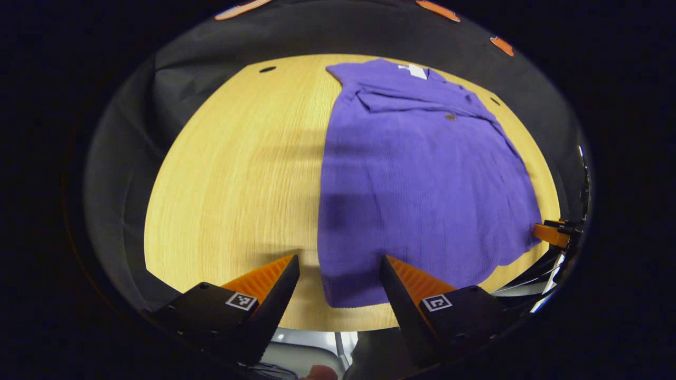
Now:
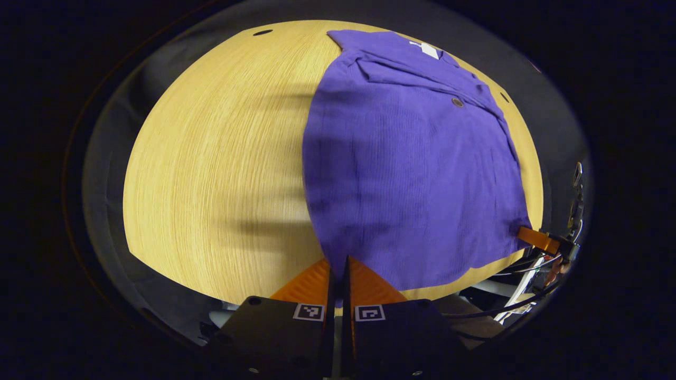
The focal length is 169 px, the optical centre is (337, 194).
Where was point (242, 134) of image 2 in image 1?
[294, 144]
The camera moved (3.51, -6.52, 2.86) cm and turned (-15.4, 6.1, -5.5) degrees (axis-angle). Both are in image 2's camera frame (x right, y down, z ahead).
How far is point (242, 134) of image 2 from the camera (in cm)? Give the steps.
In image 1: (294, 144)
Lens distortion: too large to triangulate
Estimated depth ≈ 15.6 cm
